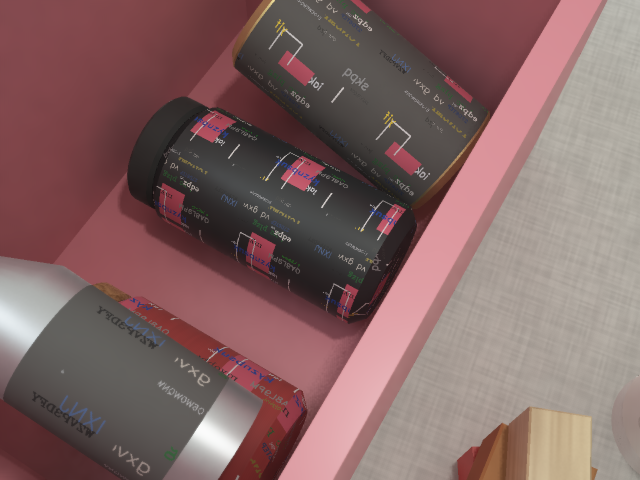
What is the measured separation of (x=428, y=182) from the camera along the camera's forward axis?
370 mm

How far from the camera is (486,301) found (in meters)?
0.402

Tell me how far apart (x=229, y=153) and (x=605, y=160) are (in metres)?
0.219

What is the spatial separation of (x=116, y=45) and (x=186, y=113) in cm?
4.4

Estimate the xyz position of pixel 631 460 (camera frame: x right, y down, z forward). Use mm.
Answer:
(147, 104, 364)

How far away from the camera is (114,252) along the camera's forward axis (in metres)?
0.408

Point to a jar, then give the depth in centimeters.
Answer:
[271, 207], 35.1 centimeters

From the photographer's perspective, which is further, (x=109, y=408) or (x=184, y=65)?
(x=184, y=65)

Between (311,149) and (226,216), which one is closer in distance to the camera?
(226,216)

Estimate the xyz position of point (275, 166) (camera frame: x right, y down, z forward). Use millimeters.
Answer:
(-21, -34, 358)

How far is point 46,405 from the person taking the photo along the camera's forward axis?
0.840ft

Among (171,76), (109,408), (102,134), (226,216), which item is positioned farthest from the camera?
(171,76)

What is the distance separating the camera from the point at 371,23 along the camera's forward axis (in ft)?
1.212

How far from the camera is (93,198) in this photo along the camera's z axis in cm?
40.9

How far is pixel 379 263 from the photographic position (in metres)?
0.343

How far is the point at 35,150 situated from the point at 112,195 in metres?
0.082

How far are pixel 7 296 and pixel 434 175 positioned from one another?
0.200 m

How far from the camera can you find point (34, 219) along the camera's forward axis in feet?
1.209
